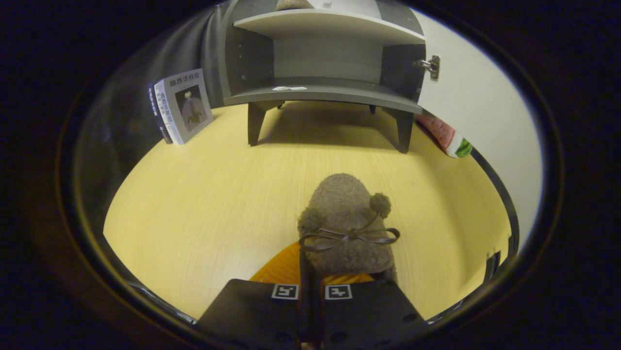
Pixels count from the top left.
(1) How far into the scene is point x=254, y=191, counting from the camera?
Options: 14.6cm | 36.5cm | 57.6cm | 23.1cm
Solution: 23.1cm
(2) Quick sanity check: the yellow wood-grain counter located at x=203, y=204 more than 8cm out from the camera?
Options: No | Yes
Solution: Yes
(3) Compute the depth of point x=254, y=76 in camera coordinates.
Options: 55.2cm | 25.7cm | 37.7cm
Solution: 25.7cm
(4) camera to point x=313, y=110 distance pls
Options: 45.8cm | 23.2cm
Solution: 45.8cm
(5) I'm trying to figure out if point x=322, y=152 or point x=265, y=248 is closer to the camera. Which?
Options: point x=322, y=152 | point x=265, y=248
Solution: point x=265, y=248
(6) nearer the camera? point x=293, y=209 or point x=284, y=175
Options: point x=293, y=209 | point x=284, y=175
Solution: point x=293, y=209
